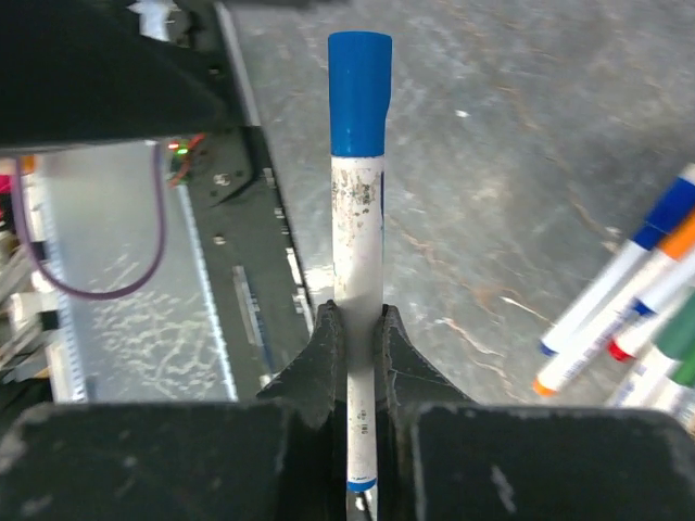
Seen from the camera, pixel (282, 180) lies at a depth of 0.373 metres.
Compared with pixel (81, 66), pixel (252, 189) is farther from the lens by 0.250 metres.
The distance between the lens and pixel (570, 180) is 0.231 metres.
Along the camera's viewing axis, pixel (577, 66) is 0.227 metres out.
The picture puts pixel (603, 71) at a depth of 0.219 metres.
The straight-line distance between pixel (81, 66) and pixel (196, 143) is 0.299 metres.
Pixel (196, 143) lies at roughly 0.433 metres from the camera.
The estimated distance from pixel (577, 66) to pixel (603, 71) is 0.013 metres.
